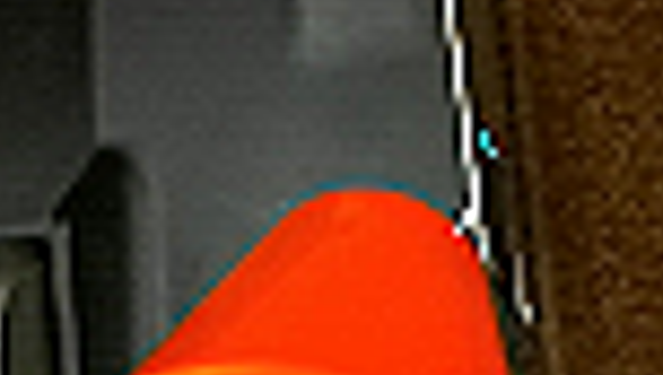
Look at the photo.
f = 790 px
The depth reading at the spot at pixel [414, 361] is 12.9 cm.
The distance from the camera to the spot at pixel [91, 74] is 49.3 cm.
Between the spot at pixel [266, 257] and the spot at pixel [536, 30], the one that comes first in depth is the spot at pixel [266, 257].
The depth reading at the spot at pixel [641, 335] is 66.5 cm.
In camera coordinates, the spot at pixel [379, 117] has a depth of 44.0 cm.
